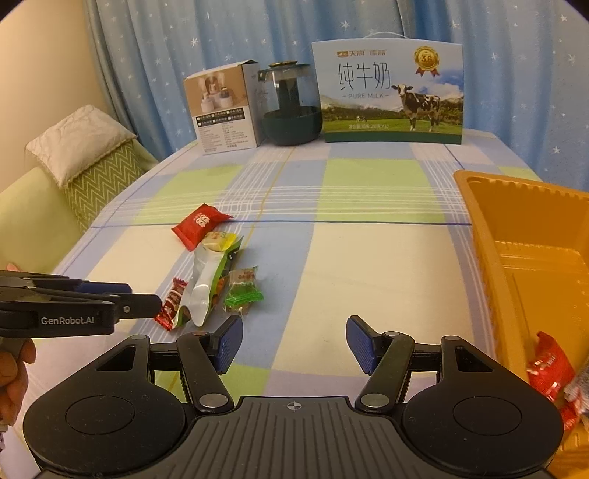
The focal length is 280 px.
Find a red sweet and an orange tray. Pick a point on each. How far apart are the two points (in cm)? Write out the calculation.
Red sweet: pixel (201, 221), depth ~ 30.9 cm
Orange tray: pixel (524, 213), depth ~ 20.7 cm
Difference in the image plane ~ 34.4 cm
Depth difference = 30.9 - 20.7 = 10.2 cm
Total distance = sqrt(difference in the image plane**2 + depth difference**2) = sqrt(34.4**2 + 10.2**2) = 35.9 cm
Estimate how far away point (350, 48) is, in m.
0.371
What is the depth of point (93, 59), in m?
0.944
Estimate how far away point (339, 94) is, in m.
0.433
